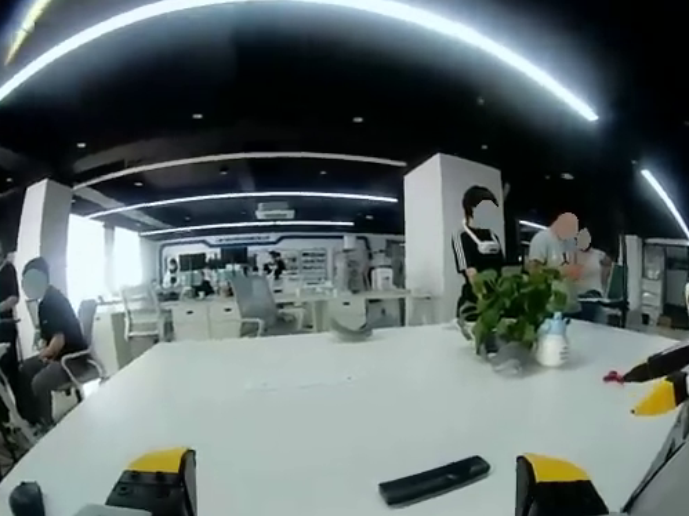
What depth would a depth sensor at the camera report for point column 321, row 153?
Answer: 3.86 m
What depth would a depth sensor at the camera report for point column 517, row 313?
Answer: 0.73 m
What depth would a depth sensor at the camera report for point column 562, row 152?
Answer: 2.85 m
